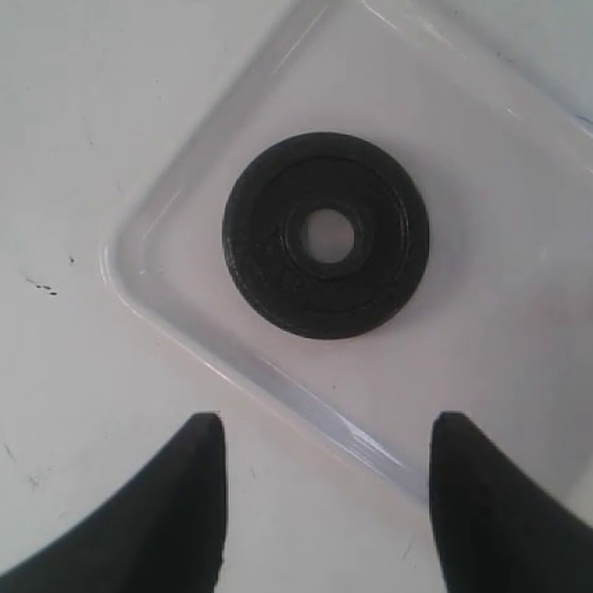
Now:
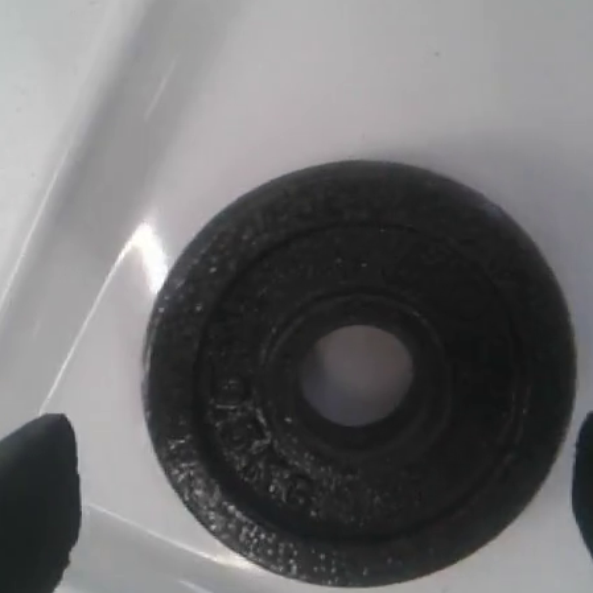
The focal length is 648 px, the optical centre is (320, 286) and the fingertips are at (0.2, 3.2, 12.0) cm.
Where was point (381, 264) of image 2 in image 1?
[344, 179]
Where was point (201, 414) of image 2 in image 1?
[252, 237]
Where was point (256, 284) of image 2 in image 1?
[287, 179]
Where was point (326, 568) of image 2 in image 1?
[304, 324]
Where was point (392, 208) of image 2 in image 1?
[352, 152]
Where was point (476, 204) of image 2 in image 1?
[389, 158]
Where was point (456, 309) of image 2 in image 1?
[376, 205]
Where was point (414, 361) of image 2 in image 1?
[355, 229]
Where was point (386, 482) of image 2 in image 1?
[338, 284]
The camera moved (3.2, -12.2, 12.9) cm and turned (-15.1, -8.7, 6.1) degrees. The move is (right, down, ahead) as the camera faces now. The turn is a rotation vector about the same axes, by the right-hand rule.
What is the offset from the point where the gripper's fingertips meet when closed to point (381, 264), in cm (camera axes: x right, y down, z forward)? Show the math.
Match in image 1: (344, 179)
Lens distortion: small
With the camera's turn undone = (344, 179) rotated by (15.1, 8.7, -6.1) degrees = (428, -20)
Disparity in y = -20 - 264 = -284 px
Pixels from centre = -20 - 286 = -306 px
Depth = (focal length · move down - pixels from centre · move ahead) / disparity = (648 · (-12.2) - (-306) · 12.9) / (-284) = (-7905.6 - (-3947.4)) / (-284) = -3958.2 / (-284) = 13.9 cm
Right of the camera = (x - centre x) · depth / focal length = (381 - 320) · 13.9 / 648 = 1.3 cm
Down from the camera = (y - centre y) · depth / focal length = (264 - 286) · 13.9 / 648 = -0.5 cm
From the fingertips = (right, down, depth) - fingertips = (1.3, -0.5, 13.9) - (0.2, 3.2, 12.0) = (1.1, -3.7, 1.9) cm
Between the fingers? no
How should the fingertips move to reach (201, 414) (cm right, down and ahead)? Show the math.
Match in image 1: (252, 237)
Lens distortion: small
With the camera's turn undone = (252, 237) rotated by (15.1, 8.7, -6.1) degrees = (335, 61)
Disparity in y = 61 - 414 = -353 px
Pixels from centre = 61 - 286 = -225 px
Depth = (focal length · move down - pixels from centre · move ahead) / disparity = (648 · (-12.2) - (-225) · 12.9) / (-353) = (-7905.6 - (-2902.5)) / (-353) = -5003.1 / (-353) = 14.2 cm
Right of the camera = (x - centre x) · depth / focal length = (201 - 320) · 14.2 / 648 = -2.6 cm
Down from the camera = (y - centre y) · depth / focal length = (414 - 286) · 14.2 / 648 = 2.8 cm
From the fingertips = (right, down, depth) - fingertips = (-2.6, 2.8, 14.2) - (0.2, 3.2, 12.0) = (-2.8, -0.4, 2.2) cm
Between the fingers? no
